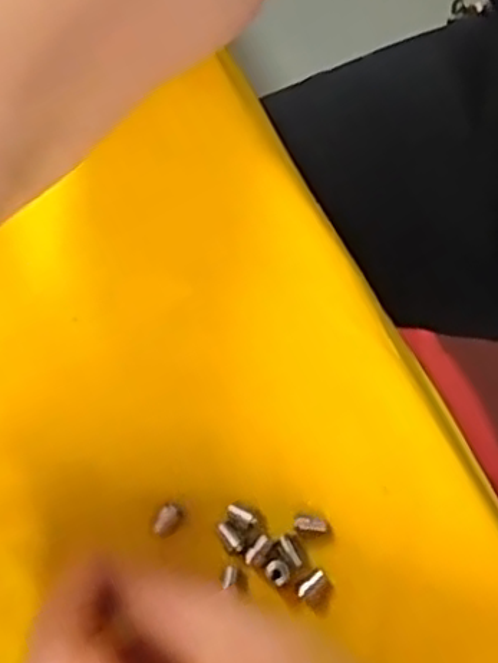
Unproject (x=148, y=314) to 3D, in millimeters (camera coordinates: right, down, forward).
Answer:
(-33, -6, 276)

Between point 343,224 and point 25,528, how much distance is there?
0.26m

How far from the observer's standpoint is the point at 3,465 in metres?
0.28

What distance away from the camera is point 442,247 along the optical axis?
0.47m

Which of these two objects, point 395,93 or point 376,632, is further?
point 395,93

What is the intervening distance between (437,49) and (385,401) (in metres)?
0.30

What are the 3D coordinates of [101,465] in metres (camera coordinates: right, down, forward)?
(-0.048, 0.042, 0.275)

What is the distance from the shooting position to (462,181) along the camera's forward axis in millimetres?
465

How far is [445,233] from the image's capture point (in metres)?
0.47

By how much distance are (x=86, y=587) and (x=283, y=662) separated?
0.186 ft

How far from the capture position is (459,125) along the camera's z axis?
1.528ft

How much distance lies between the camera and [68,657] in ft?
0.71

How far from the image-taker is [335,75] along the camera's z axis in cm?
51.1

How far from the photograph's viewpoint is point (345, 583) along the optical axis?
0.879 ft

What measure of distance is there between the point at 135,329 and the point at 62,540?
2.78 inches

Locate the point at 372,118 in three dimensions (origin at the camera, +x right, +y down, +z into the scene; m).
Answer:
(0.074, -0.127, 0.480)

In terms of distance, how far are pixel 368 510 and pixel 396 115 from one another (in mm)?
280

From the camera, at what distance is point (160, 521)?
10.68 inches

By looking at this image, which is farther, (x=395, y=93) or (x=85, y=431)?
(x=395, y=93)

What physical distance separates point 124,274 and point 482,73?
29.7 cm
